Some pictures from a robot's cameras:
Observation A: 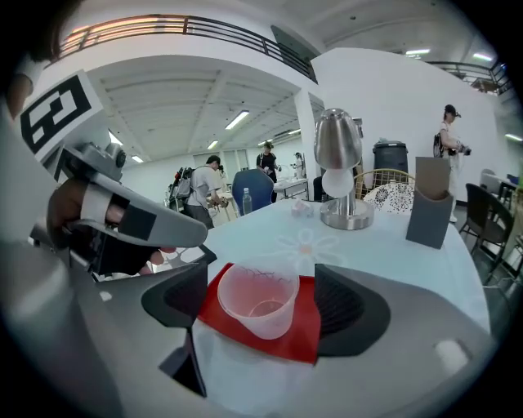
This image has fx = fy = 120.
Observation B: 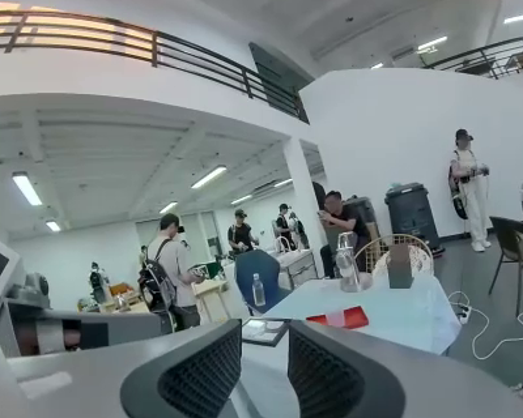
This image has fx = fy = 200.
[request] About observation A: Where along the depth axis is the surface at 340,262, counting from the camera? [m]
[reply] 0.17
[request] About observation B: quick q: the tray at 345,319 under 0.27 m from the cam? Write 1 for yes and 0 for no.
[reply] 0
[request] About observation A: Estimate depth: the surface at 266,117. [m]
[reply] 3.45
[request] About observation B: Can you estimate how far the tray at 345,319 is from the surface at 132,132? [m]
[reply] 2.89
